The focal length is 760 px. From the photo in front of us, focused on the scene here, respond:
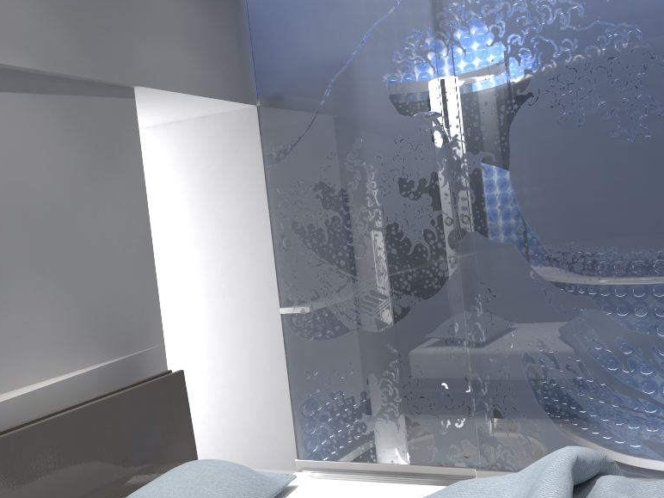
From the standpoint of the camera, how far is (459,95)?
355cm

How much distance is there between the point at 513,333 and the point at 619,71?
1251 mm

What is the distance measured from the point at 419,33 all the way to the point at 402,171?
666 millimetres

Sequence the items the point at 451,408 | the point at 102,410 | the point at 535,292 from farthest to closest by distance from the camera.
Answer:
the point at 451,408 > the point at 535,292 > the point at 102,410

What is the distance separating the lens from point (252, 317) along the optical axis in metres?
4.24

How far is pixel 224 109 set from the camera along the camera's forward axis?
4.12 m

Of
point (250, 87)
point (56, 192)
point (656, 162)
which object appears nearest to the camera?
point (56, 192)

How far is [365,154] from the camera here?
12.5 ft

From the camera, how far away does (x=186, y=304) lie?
4441mm

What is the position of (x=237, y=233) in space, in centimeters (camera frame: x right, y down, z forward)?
(-52, -9, 423)

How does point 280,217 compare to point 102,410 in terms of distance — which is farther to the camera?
point 280,217

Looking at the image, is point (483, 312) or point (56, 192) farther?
point (483, 312)

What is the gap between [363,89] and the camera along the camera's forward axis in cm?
379

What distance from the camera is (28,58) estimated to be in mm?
2707

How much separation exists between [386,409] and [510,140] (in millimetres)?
1484

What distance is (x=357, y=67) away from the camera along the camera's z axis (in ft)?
12.5

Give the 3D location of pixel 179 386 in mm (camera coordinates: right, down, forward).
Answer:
(-600, 541, 3023)

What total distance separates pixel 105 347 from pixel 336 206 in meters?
1.42

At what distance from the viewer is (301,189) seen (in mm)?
4001

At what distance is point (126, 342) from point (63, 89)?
3.33 feet

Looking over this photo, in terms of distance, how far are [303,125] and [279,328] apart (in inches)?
43.3

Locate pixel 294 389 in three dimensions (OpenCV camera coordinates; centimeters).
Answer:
(-20, 76, 413)

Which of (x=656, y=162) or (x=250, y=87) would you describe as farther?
(x=250, y=87)
